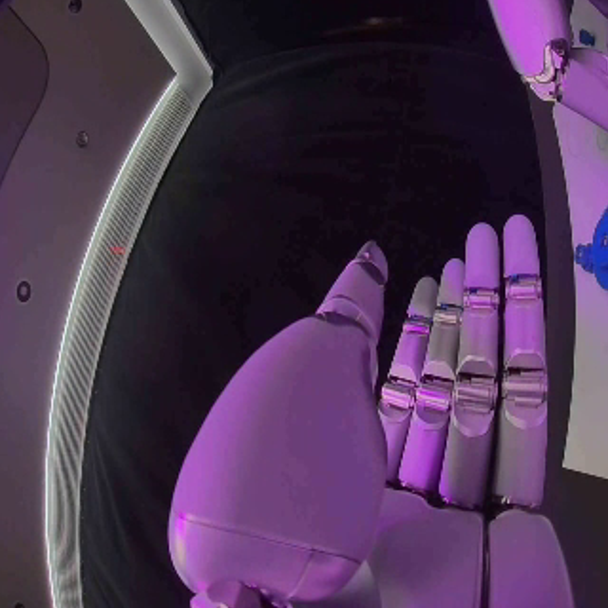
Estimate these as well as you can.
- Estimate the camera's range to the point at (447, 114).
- 67.0 cm
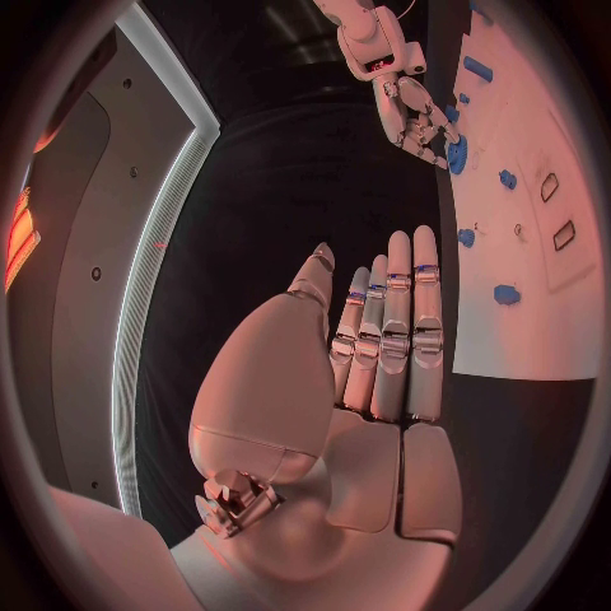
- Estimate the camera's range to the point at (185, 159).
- 96.3 cm
